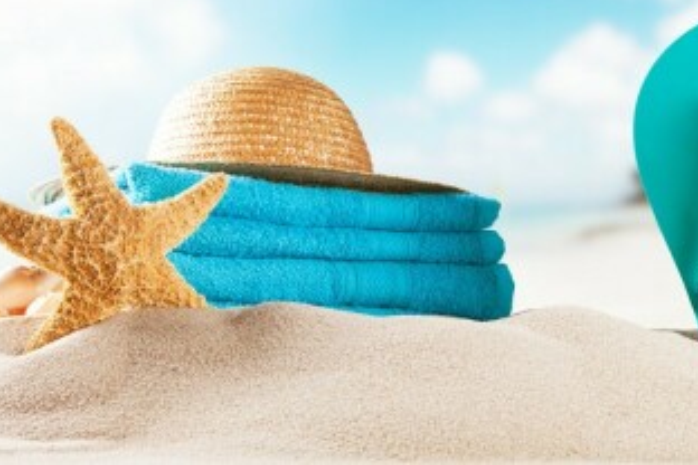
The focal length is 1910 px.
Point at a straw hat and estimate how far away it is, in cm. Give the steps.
Location: (265, 135)
Edges: (36, 188), (457, 188)
Size in the image = 457 - 36 = 421 px
Actual size ≈ 32.5 cm
Depth = focal length × actual size / size in the image = 1910 × 32.5 / 421 = 147.4 cm
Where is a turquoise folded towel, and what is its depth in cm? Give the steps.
Location: (318, 204)
Edges: (117, 182), (493, 222)
Size in the image = √((493 - 117)² + (222 - 182)²) = 378 px
Actual size ≈ 26.9 cm
Depth = focal length × actual size / size in the image = 1910 × 26.9 / 378 = 135.9 cm
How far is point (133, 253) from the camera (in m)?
1.177
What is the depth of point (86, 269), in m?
1.174
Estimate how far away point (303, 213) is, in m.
1.352
